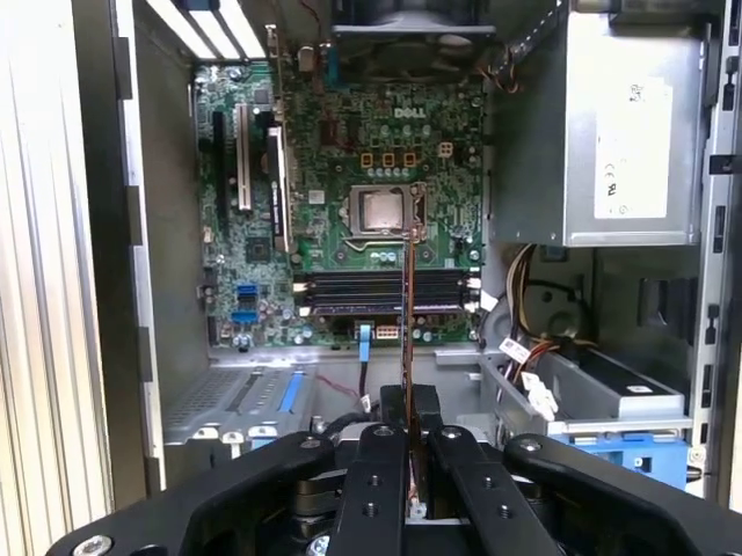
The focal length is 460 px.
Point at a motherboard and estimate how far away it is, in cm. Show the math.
Position in the image: (375, 159)
Endpoints: (201, 204), (480, 198)
Span in pixels = √((480 − 201)² + (204 − 198)²) = 279 px
Real span ≈ 24.3 cm
Depth = focal length × real span / span in pixels = 460 × 24.3 / 279 = 40.1 cm
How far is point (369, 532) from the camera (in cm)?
7.7
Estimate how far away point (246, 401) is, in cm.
33.3
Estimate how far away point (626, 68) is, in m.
0.25
